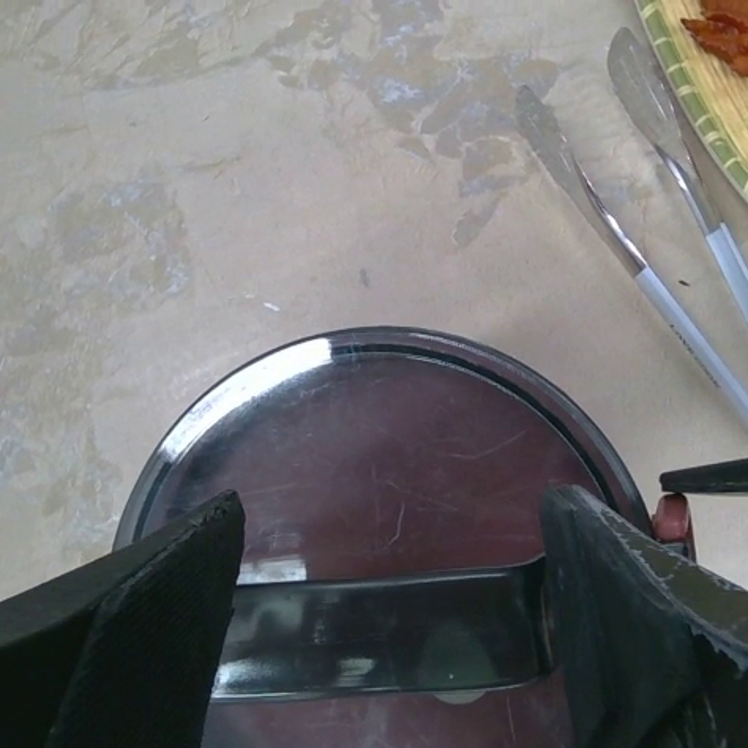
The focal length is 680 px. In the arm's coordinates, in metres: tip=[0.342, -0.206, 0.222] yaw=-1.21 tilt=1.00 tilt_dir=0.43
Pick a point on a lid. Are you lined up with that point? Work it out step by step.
Lid: pixel (388, 441)
Spot straight below the gripper: (416, 495)
Error right in the image ≈ -0.008 m
Error up in the image ≈ 0.014 m
Image right, in the arm's axes = (cos(yaw), sin(yaw)) = (cos(-1.21), sin(-1.21)) = (0.353, -0.936)
Image up, in the arm's axes = (-sin(yaw), cos(yaw)) = (0.936, 0.353)
Move = error right × image right + error up × image up = -0.008 × (0.353, -0.936) + 0.014 × (0.936, 0.353) = (0.010, 0.012) m
Target = tip + move = (0.342, -0.206) + (0.010, 0.012) = (0.352, -0.194) m
Distance to move = √(0.010² + 0.012²) = 0.016 m
Lined up (within 0.02 m)? 0.016 < 0.02, so yes
